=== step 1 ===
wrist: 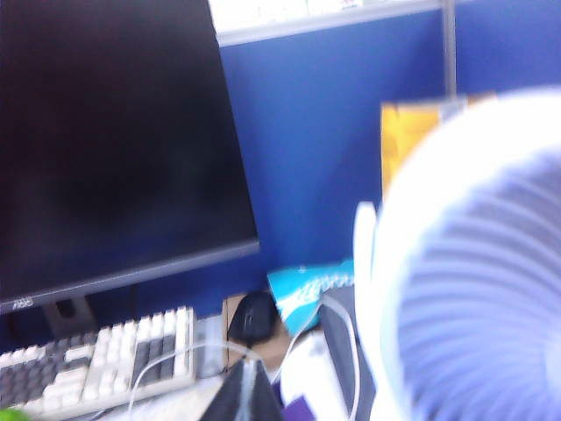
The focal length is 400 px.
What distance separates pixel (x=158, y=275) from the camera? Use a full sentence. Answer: Measured from the camera, pixel (x=158, y=275) is 53.3 cm away.
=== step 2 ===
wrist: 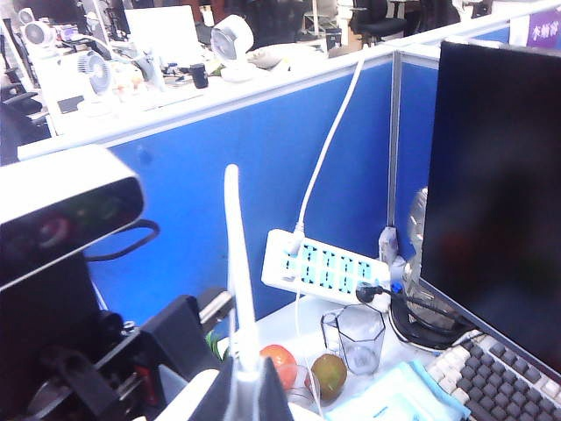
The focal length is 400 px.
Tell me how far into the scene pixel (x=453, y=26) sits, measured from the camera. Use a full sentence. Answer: In this image, the depth of pixel (x=453, y=26) is roughly 78.9 cm.
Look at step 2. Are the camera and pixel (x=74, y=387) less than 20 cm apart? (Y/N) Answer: Y
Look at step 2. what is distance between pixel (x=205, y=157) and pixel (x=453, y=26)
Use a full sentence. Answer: From pixel (x=205, y=157) to pixel (x=453, y=26) it is 56.6 cm.
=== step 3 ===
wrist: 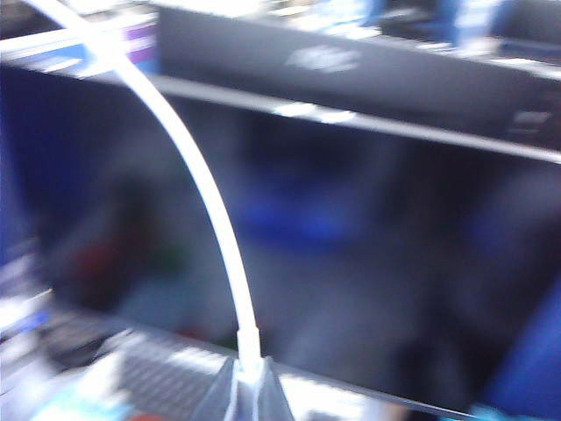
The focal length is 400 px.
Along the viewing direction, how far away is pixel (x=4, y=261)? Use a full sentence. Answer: The scene depth at pixel (x=4, y=261) is 76.8 cm.
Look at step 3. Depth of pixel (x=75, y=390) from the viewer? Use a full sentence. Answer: The range from the camera to pixel (x=75, y=390) is 62.5 cm.
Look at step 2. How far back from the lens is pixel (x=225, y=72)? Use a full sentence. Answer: From the lens, pixel (x=225, y=72) is about 223.7 cm away.
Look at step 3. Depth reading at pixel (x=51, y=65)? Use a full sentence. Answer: Relative to the camera, pixel (x=51, y=65) sits at a depth of 38.0 cm.
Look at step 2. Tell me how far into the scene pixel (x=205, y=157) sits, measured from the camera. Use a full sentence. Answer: The camera's distance to pixel (x=205, y=157) comes out to 59.1 cm.
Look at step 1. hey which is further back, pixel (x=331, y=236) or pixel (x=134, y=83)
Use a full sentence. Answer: When pixel (x=331, y=236) and pixel (x=134, y=83) are compared by camera distance, the farther is pixel (x=331, y=236).
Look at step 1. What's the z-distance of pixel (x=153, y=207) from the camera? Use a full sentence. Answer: The scene depth at pixel (x=153, y=207) is 50.3 cm.
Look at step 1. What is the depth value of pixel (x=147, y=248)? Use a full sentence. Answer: Pixel (x=147, y=248) is at a depth of 51.8 cm.
